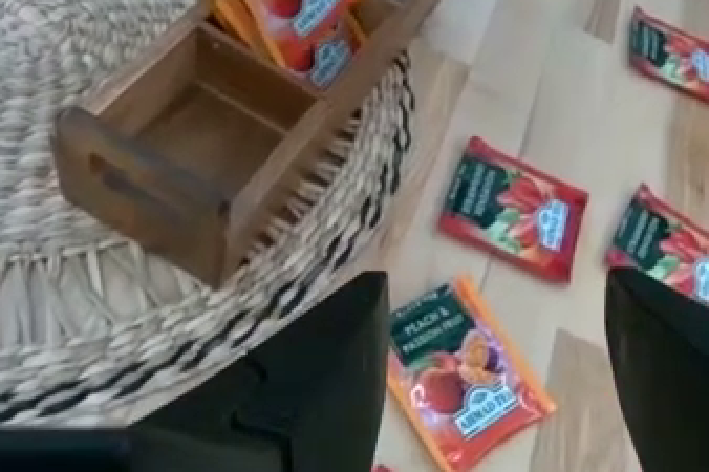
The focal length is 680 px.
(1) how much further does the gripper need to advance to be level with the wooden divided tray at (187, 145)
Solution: 0.202 m
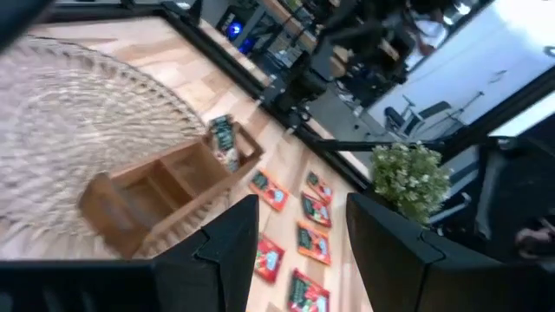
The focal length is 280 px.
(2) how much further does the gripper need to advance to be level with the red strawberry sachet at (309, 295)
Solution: 0.223 m
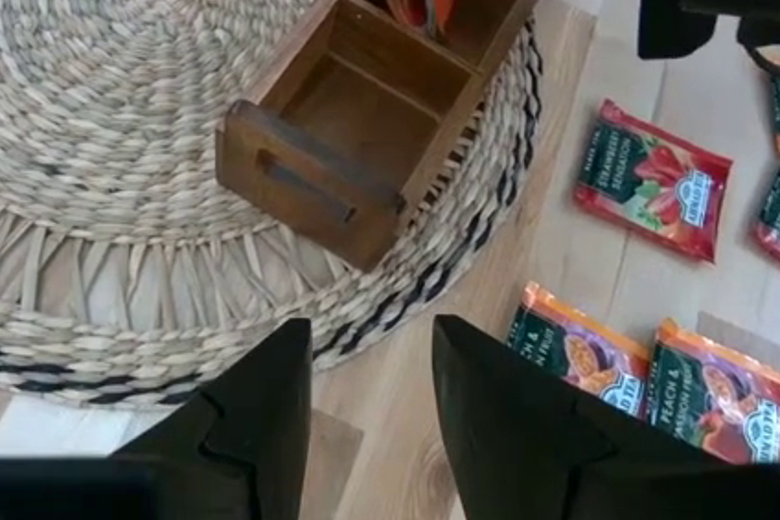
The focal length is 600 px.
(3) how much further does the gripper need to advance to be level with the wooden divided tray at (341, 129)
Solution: 0.173 m
